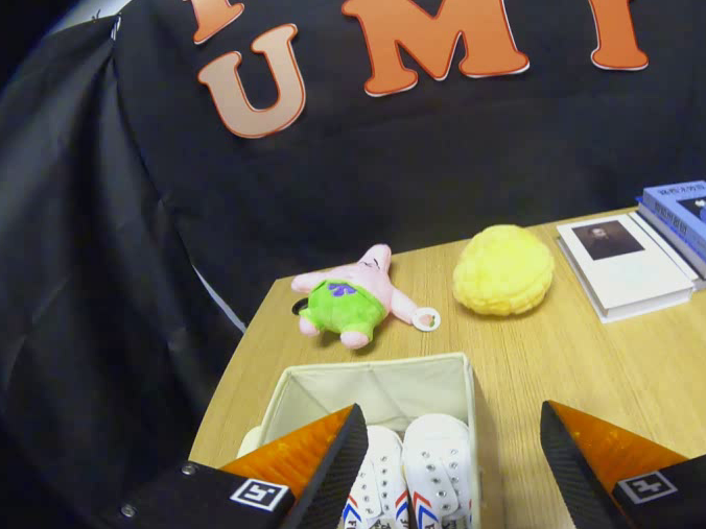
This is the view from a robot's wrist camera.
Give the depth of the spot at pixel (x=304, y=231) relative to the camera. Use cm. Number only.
90.9
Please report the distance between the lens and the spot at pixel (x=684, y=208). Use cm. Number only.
37.4
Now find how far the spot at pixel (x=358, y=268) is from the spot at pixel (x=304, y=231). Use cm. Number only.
38.2
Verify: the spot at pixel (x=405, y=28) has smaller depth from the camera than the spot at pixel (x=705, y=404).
Nope
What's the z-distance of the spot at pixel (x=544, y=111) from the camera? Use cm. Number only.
58.6
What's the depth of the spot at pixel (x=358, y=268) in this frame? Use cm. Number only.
57.1
